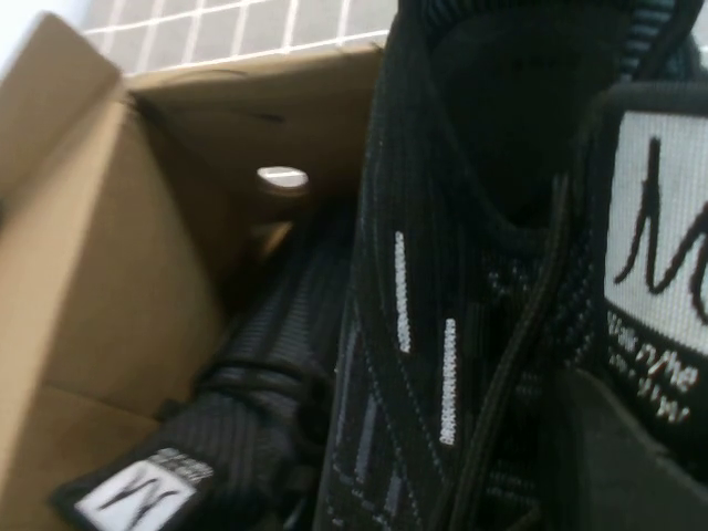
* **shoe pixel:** (443, 278)
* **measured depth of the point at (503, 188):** 150 mm
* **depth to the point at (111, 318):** 274 mm
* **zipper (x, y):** not in view
